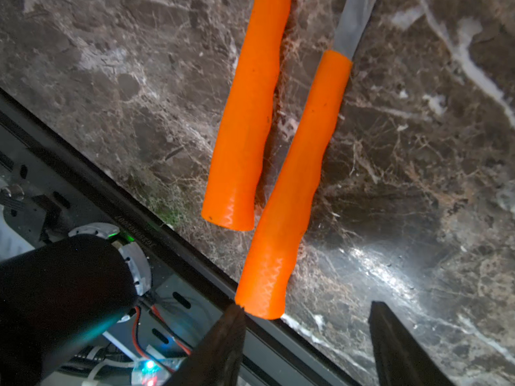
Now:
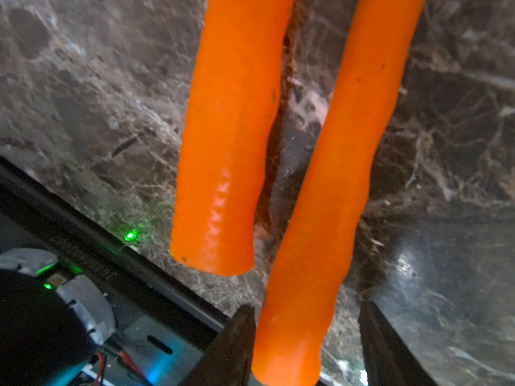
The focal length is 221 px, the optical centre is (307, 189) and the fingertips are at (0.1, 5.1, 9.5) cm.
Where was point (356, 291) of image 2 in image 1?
[324, 253]
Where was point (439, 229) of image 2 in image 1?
[373, 203]
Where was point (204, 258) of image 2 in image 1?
[223, 216]
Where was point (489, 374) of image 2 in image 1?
[425, 319]
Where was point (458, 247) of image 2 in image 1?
[386, 216]
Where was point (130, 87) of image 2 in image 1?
[183, 116]
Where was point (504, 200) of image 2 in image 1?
[409, 182]
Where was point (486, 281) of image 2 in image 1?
[408, 240]
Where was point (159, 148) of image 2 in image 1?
[196, 154]
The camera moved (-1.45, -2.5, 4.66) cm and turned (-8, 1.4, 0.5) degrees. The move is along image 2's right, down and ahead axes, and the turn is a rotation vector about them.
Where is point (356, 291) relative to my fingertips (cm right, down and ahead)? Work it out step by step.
Same point in image 1: (324, 253)
Lens distortion: small
With the camera's turn undone = (324, 253) rotated by (8, -1.4, -0.5) degrees = (319, 220)
Disparity in y = 220 - 291 = -71 px
Pixels from centre = 220 - 189 = 31 px
Depth = (focal length * move down - pixels from centre * move ahead) / disparity = (221 * (-2.5) - 31 * 4.66) / (-71) = (-552.5 - 144.46) / (-71) = -696.96 / (-71) = 9.8 cm
Right of the camera ≈ 2.2 cm
Down from the camera ≈ 4.2 cm
Offset = (right, down, depth) - fingertips = (2.2, 4.2, 9.8) - (0.1, 5.1, 9.5) = (2.1, -0.9, 0.3) cm
Is that point where the fingertips would close? maybe
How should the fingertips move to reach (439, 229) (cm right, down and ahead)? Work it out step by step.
Same point in image 1: (373, 203)
Lens distortion: small
With the camera's turn undone = (373, 203) rotated by (8, -1.4, -0.5) degrees = (367, 172)
Disparity in x = 367 - 439 = -72 px
Pixels from centre = 367 - 307 = 60 px
Depth = (focal length * move right - pixels from centre * move ahead) / disparity = (221 * (-1.45) - 60 * 4.66) / (-72) = (-320.45 - 279.6) / (-72) = -600.05 / (-72) = 8.3 cm
Right of the camera = (x - centre x) * depth / focal length = (439 - 307) * 8.3 / 221 = 5.0 cm
Down from the camera = (y - centre y) * depth / focal length = (229 - 189) * 8.3 / 221 = 1.5 cm
Offset = (right, down, depth) - fingertips = (5.0, 1.5, 8.3) - (0.1, 5.1, 9.5) = (4.9, -3.6, -1.2) cm
Is that point where the fingertips would close? no
